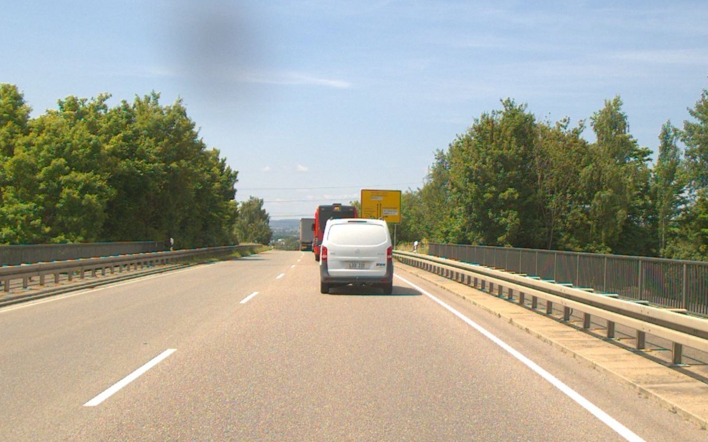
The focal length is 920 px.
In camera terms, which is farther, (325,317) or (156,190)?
(156,190)

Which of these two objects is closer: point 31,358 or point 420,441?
point 420,441

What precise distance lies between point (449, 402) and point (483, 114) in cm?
4679

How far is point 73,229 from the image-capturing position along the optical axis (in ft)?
134

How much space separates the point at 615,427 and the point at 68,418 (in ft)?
14.6

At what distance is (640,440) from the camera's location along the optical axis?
682cm

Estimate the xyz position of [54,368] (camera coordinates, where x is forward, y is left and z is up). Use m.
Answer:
(10.59, 3.40, -1.60)

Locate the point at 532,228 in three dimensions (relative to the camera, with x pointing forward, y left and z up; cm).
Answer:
(5130, -996, -37)

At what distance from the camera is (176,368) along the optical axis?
1046 centimetres

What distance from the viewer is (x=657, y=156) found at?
198 feet

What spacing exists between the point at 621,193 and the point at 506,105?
849cm

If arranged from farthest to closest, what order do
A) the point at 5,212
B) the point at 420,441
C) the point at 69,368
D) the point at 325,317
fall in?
the point at 5,212, the point at 325,317, the point at 69,368, the point at 420,441

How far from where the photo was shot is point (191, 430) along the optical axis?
23.5 feet

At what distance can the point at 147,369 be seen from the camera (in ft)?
34.3

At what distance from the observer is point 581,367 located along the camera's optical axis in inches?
414

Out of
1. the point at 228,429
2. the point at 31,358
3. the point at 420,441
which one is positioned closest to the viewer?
the point at 420,441

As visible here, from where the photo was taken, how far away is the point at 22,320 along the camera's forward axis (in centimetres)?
1695

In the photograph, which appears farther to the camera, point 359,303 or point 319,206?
point 319,206

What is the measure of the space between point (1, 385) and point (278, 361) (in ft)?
10.2

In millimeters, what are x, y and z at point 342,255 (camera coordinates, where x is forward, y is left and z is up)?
(22537, 271, -806)

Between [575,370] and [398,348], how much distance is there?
9.40 ft

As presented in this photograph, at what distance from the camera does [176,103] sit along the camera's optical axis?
196 feet

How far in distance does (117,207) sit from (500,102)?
2310 centimetres
